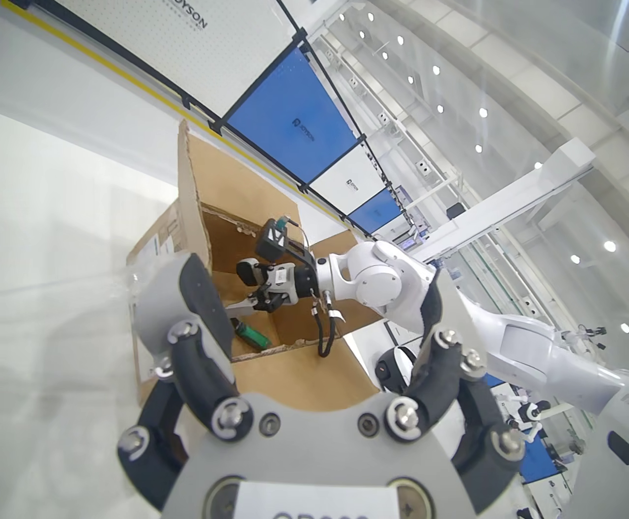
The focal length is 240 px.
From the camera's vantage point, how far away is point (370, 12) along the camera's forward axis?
17.648 ft

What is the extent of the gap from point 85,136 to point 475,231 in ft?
19.227

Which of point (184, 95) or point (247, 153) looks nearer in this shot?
point (184, 95)

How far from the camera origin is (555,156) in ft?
12.995

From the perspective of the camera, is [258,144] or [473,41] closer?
[258,144]

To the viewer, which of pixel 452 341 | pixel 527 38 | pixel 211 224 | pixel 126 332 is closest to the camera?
pixel 452 341

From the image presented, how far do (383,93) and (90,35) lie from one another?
6.437 metres

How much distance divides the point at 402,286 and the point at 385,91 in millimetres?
7452

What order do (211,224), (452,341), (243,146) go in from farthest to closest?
(243,146), (211,224), (452,341)

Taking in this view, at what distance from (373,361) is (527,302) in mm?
5344

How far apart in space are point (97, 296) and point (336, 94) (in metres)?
2.740

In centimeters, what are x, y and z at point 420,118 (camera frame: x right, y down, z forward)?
(266.5, -372.1, 604.2)

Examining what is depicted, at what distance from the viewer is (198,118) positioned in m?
2.029

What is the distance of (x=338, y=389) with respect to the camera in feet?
1.200

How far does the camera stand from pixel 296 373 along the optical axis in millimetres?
322

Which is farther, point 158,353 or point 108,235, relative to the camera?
point 108,235

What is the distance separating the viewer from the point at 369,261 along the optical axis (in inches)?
14.61

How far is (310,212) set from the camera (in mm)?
3151

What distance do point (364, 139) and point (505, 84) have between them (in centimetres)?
366.7

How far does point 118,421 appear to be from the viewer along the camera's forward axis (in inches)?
10.48

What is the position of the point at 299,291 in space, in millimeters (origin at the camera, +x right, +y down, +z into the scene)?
(-31, 52, 386)

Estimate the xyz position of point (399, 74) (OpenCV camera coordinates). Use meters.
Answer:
(2.096, -4.867, 5.934)

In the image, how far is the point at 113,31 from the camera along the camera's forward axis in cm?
137.5
